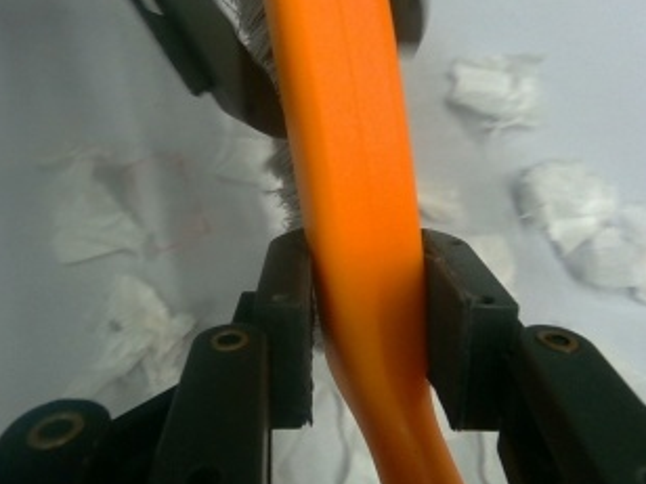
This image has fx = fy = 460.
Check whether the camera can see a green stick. no
